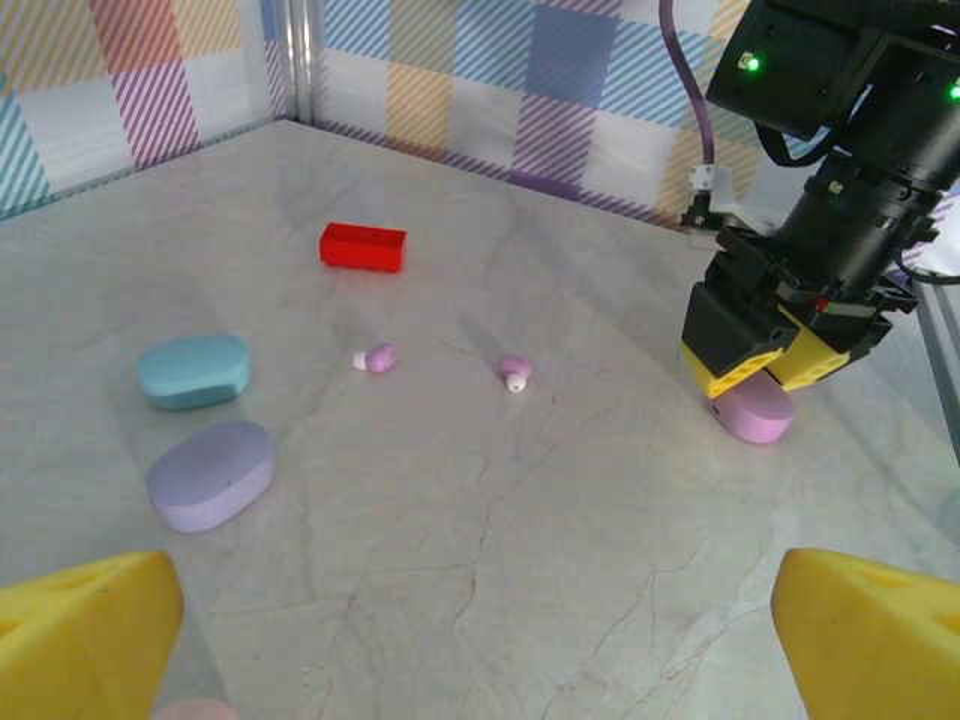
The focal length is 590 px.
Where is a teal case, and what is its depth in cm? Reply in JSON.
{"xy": [185, 374], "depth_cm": 32.0}
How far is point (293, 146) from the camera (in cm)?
66.1
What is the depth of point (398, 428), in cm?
33.9
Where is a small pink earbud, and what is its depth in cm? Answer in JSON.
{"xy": [378, 360], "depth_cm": 36.6}
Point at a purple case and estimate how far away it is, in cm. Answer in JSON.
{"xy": [218, 471], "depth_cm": 27.0}
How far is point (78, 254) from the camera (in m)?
0.444
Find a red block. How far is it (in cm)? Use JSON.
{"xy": [348, 246], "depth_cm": 45.2}
